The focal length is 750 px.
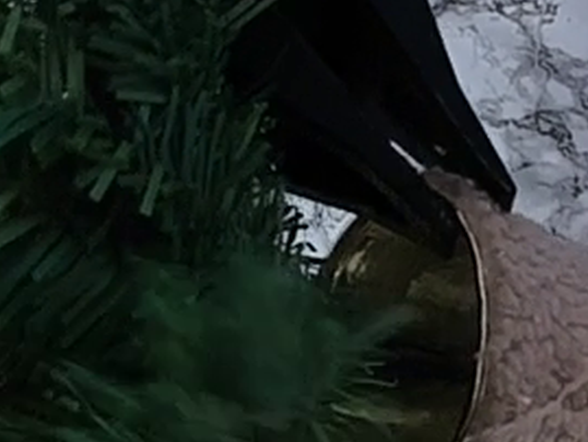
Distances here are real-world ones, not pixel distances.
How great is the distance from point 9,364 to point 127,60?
0.166 ft

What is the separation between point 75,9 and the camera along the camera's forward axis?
11.3 cm

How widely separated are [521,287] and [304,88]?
7.2cm

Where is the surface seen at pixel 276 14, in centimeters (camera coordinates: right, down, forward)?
(-0.5, -5.1, 18.2)

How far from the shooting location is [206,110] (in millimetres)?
131

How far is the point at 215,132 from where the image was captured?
0.431 ft

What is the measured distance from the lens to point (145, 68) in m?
0.12

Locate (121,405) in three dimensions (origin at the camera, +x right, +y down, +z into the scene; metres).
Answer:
(-0.025, 0.027, 0.106)

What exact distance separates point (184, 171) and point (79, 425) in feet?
0.14

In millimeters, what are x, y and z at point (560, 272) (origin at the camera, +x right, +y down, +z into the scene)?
(70, 14, 190)

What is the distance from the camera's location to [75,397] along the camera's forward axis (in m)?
0.11

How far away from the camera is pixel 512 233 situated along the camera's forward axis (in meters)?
0.19

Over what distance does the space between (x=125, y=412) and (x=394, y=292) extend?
13.5 centimetres

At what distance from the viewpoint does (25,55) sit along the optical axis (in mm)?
104

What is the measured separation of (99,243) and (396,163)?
0.10m

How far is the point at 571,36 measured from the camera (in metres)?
0.32

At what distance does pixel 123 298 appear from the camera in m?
0.11
